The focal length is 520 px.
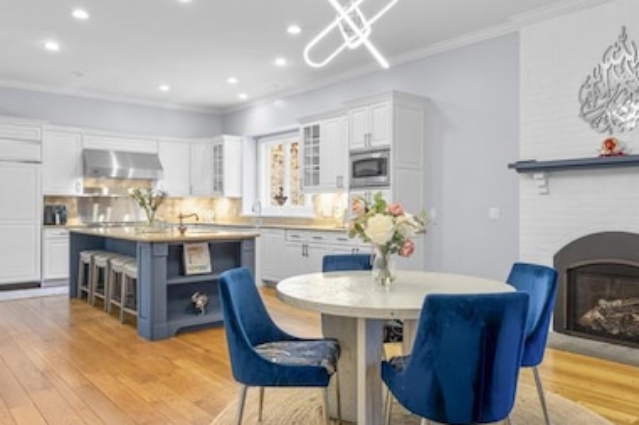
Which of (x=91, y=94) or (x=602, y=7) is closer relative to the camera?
(x=602, y=7)

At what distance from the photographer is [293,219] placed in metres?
8.16

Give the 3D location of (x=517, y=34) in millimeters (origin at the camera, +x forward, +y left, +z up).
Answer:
(4873, -1905, 1712)

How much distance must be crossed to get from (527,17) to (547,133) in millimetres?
1093

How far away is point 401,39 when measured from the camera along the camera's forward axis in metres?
5.47

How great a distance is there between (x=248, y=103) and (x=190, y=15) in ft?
12.7

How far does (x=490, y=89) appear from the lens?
16.8 ft

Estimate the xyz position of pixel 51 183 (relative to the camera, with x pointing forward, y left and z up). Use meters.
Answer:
(7.84, 3.89, 0.42)

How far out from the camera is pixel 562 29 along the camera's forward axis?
14.6ft

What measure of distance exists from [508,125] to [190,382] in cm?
365

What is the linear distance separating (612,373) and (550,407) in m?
0.92

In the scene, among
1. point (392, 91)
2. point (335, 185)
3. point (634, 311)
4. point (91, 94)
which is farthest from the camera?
point (91, 94)

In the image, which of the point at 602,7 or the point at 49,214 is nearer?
the point at 602,7

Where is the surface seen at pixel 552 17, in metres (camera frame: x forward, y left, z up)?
(4.51, -2.09, 1.74)

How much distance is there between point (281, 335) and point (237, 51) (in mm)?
4055

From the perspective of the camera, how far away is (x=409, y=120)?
571cm

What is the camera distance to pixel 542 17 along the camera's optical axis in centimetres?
457

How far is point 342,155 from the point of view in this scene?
21.7ft

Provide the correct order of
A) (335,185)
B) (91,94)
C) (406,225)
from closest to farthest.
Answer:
(406,225) < (335,185) < (91,94)

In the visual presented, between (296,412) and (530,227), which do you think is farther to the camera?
(530,227)

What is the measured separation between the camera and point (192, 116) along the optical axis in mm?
9362

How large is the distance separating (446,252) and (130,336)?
3.23 m

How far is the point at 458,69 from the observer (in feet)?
17.8
